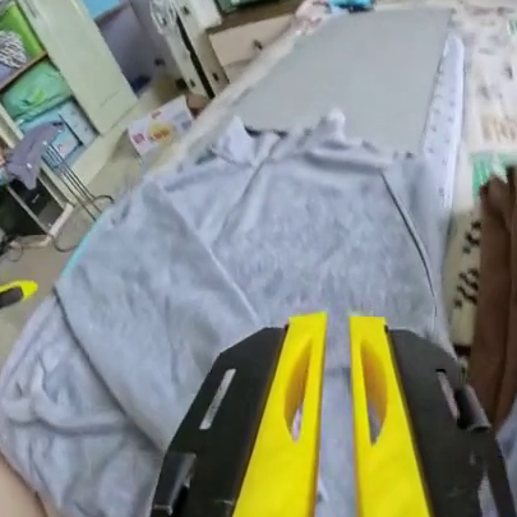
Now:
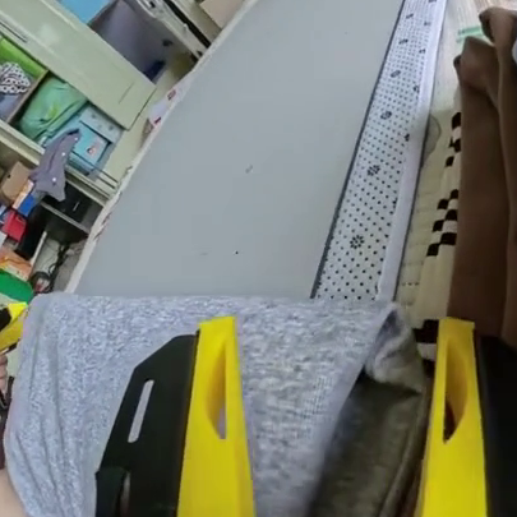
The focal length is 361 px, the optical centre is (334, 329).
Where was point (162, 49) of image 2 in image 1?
[152, 66]
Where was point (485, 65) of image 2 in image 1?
[505, 199]
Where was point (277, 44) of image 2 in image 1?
[317, 115]
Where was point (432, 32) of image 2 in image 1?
[451, 149]
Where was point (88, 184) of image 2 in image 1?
[52, 179]
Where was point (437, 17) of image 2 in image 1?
[454, 136]
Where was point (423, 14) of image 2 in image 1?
[444, 130]
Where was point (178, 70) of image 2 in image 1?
[162, 91]
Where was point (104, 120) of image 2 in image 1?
[81, 120]
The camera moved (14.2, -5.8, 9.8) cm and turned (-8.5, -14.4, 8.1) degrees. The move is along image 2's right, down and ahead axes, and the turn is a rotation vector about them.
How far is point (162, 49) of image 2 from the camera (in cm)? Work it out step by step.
Match in image 1: (152, 66)
Lens distortion: too large to triangulate
Depth ≈ 210.3 cm
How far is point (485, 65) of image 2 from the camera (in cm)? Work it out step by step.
Match in image 1: (505, 199)
Lens distortion: too large to triangulate
Depth ≈ 16.6 cm
